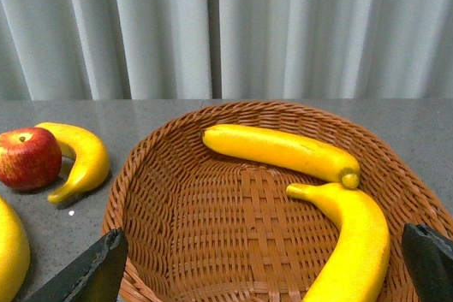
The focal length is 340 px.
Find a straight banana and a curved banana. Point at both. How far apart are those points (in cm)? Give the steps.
Straight banana: pixel (282, 151), depth ≈ 38.0 cm
Curved banana: pixel (346, 266), depth ≈ 22.8 cm
Gap across the image ≈ 8.2 cm
Depth gap = 38.0 − 22.8 = 15.2 cm
Total distance = √(gap across the image² + depth gap²) = √(8.2² + 15.2²) = 17.3 cm
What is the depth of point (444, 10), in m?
0.570
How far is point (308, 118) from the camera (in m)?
0.413
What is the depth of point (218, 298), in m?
0.252
